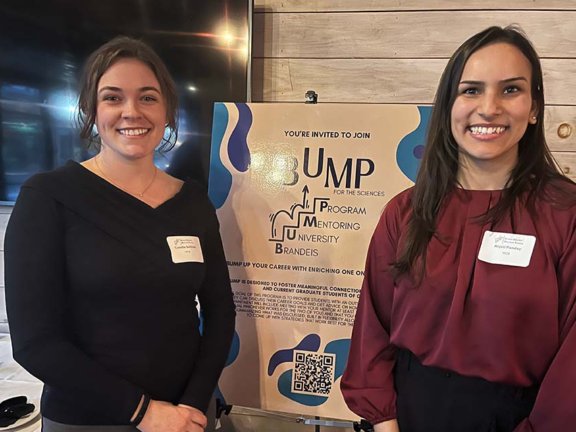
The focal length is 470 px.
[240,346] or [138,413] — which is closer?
[138,413]

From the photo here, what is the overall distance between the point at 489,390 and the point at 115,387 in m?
0.80

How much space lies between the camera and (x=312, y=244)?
1605 mm

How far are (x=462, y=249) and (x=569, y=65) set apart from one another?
1.16 metres

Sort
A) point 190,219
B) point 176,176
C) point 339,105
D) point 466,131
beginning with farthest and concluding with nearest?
1. point 176,176
2. point 339,105
3. point 190,219
4. point 466,131

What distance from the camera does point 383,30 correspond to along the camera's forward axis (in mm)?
1794

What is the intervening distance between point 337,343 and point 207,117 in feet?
3.31

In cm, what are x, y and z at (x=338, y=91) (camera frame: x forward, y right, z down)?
(185, 20, -50)

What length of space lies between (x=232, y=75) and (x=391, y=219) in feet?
3.40

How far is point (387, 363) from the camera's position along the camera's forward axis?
42.5 inches

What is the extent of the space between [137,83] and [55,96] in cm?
98

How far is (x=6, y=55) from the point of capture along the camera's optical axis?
6.43ft

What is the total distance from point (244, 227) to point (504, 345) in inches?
38.5

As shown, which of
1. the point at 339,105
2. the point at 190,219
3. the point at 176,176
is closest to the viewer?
the point at 190,219

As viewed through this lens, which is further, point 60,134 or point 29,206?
point 60,134

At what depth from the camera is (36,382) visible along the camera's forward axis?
181 cm

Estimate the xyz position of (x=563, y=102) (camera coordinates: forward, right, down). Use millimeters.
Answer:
(1693, 1017, -420)

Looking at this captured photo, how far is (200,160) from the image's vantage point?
6.22 feet

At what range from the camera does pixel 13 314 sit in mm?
1020

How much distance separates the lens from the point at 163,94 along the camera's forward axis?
125 centimetres

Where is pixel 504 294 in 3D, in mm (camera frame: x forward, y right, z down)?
(881, 415, 151)

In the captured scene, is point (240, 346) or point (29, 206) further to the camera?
point (240, 346)

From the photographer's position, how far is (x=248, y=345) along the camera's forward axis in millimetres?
1664
